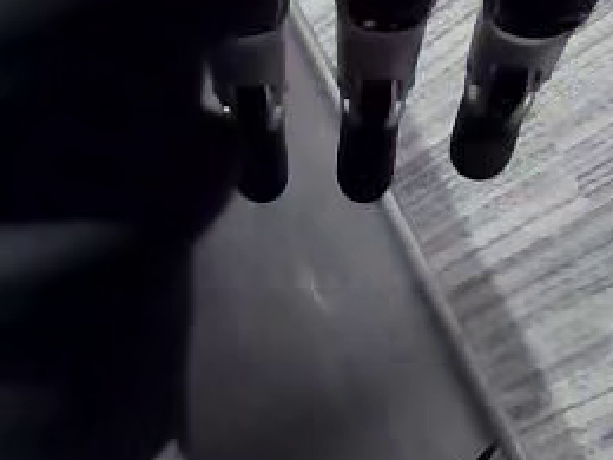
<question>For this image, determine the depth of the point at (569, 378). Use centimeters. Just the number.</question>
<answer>56.3</answer>
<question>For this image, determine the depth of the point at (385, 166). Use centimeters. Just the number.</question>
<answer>17.9</answer>
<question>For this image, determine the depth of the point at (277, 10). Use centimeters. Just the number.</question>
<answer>11.7</answer>
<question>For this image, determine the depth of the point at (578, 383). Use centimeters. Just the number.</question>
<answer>55.9</answer>
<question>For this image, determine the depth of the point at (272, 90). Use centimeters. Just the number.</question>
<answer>15.3</answer>
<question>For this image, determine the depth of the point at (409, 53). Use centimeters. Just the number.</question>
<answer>14.5</answer>
